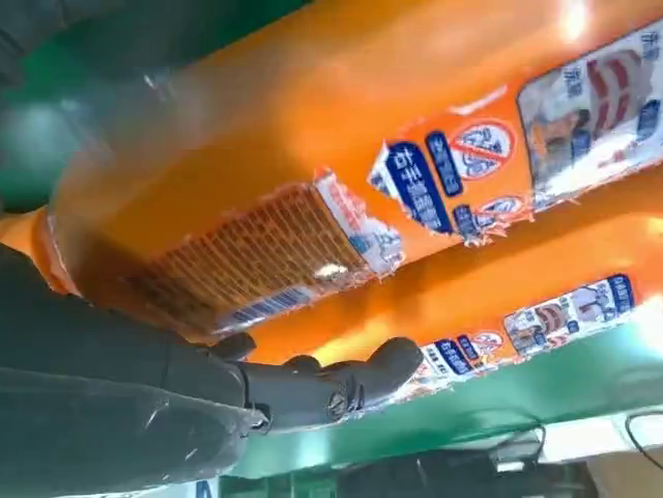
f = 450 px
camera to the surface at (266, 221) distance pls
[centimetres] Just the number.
11.2
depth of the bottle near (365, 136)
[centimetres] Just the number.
9.9
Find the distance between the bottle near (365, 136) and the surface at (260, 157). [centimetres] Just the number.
2.4
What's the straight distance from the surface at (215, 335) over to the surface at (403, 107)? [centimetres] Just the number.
9.7
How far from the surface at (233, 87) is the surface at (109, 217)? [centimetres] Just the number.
4.7
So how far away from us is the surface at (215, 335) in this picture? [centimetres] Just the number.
14.9
